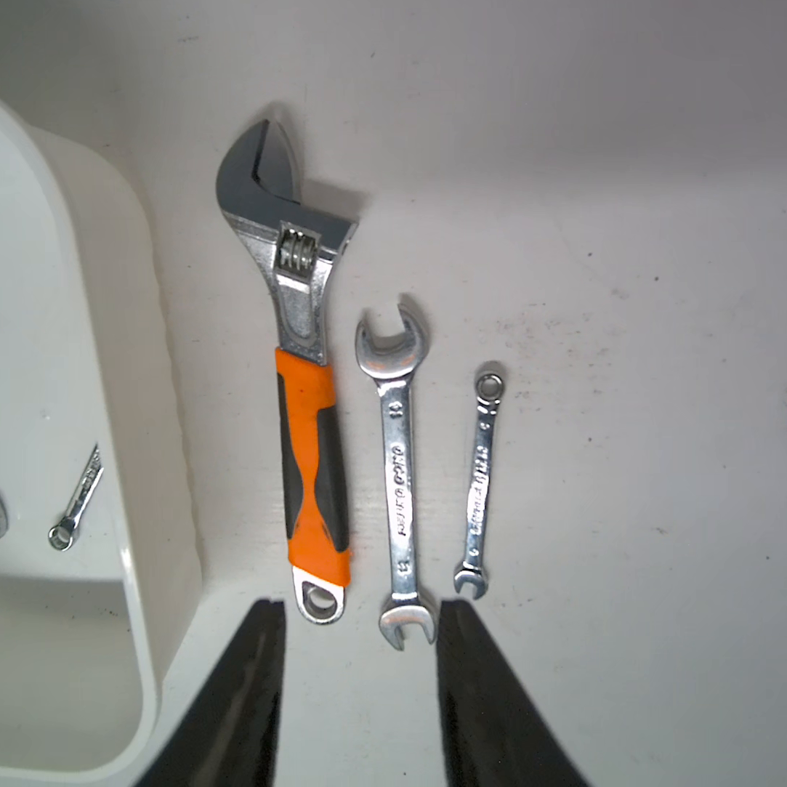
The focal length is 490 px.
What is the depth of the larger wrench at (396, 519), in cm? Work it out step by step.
True span ≈ 13.7 cm
Opposite edges: (391, 344), (400, 649)
Span in the image = √((400 - 391)² + (649 - 344)²) = 305 px
Depth = focal length × true span / span in the image = 490 × 13.7 / 305 = 22.0 cm
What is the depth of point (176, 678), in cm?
25.7
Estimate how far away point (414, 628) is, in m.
0.229
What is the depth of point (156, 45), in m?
0.192
